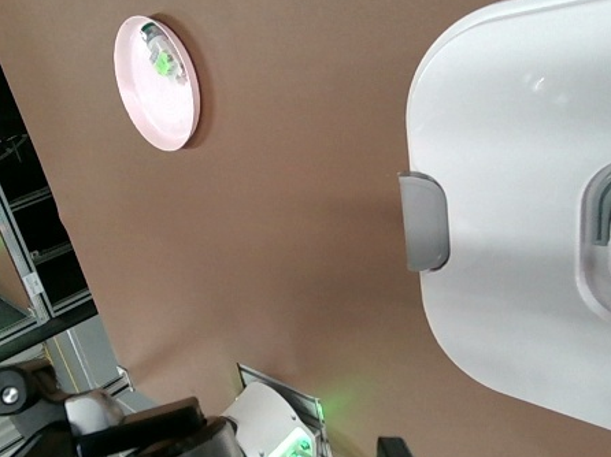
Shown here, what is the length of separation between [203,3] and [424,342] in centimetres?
47.0

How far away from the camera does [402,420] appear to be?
67.6 cm

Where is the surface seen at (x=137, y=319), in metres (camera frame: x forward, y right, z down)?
(1.163, -0.379, 0.206)

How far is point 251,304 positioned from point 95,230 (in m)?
0.501

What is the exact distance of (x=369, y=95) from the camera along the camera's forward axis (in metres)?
0.526

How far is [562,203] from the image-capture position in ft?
0.923

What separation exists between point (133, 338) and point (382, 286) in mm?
813

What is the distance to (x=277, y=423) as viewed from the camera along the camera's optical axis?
80.7cm

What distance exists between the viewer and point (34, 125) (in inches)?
44.59

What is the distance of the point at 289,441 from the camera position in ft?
2.638

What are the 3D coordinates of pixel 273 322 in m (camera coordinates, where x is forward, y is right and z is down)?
(0.790, -0.049, 0.141)

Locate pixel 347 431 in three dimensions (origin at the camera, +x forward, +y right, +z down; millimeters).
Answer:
(771, 61, 300)

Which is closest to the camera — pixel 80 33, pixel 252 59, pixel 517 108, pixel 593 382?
pixel 517 108

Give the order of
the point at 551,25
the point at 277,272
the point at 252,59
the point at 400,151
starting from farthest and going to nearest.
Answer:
the point at 277,272 → the point at 252,59 → the point at 400,151 → the point at 551,25

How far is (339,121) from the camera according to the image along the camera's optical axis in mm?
562

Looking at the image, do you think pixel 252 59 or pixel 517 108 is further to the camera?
pixel 252 59

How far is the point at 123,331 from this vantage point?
1.252 meters

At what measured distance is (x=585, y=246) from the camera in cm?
28.2

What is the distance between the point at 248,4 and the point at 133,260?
2.057 feet

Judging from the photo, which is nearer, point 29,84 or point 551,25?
point 551,25

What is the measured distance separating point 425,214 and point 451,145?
0.046 meters

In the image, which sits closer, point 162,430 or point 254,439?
point 162,430

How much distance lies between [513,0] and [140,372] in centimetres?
123.7
